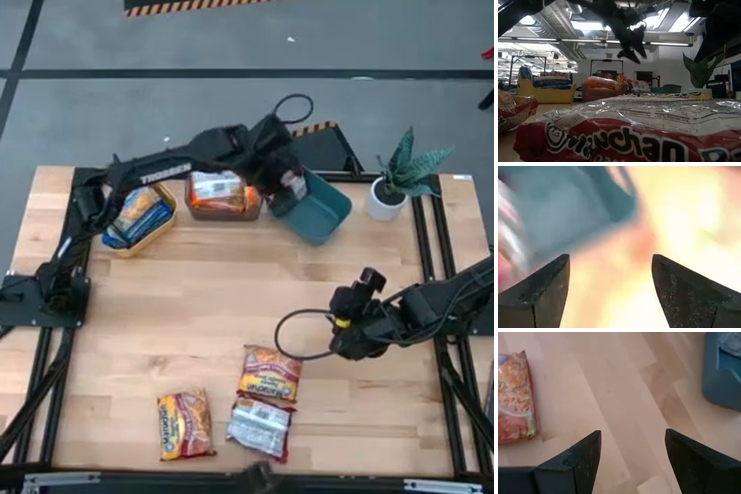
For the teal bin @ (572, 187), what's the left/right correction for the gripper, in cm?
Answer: Left by 4.1 cm
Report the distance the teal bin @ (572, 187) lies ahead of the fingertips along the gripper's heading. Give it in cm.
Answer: 20.9 cm
